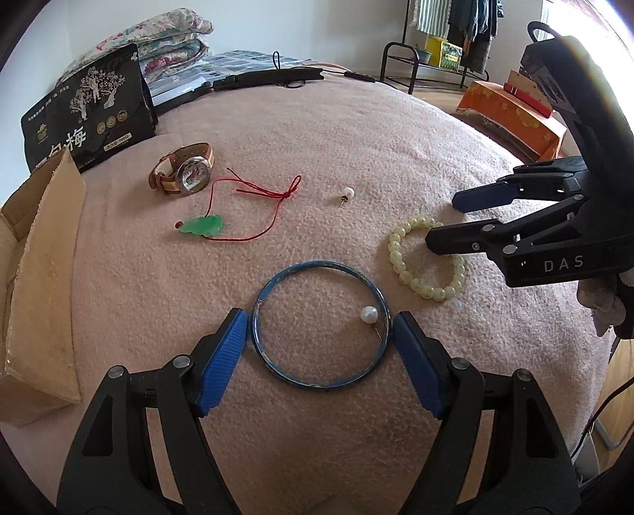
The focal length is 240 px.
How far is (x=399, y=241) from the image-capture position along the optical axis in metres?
0.151

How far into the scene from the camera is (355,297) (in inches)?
5.06

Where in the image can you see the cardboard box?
[43, 277]

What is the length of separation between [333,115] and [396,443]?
31.9 centimetres

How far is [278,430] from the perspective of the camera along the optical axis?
86mm

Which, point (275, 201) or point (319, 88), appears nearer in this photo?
point (275, 201)

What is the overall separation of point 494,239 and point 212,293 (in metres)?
0.153

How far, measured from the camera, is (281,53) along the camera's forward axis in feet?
4.150

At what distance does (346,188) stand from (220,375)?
14.5 cm

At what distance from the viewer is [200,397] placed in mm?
59

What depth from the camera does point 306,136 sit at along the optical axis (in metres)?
0.232

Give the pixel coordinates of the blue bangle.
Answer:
[321,323]

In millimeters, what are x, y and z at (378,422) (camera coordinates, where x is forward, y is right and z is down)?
(89, 28, 79)

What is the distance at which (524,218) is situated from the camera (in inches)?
3.65

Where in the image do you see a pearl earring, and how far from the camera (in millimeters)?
(368, 315), 117 millimeters

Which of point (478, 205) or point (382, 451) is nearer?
point (382, 451)

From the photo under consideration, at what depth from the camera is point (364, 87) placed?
0.379 metres

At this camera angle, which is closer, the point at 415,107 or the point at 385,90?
the point at 415,107

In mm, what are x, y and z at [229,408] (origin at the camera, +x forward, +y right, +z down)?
(90, -41, 73)

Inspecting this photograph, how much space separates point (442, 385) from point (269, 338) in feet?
0.267

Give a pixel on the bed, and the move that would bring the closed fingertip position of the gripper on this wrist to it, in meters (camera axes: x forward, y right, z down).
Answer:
(356, 130), offset (0.115, 0.043, -0.166)
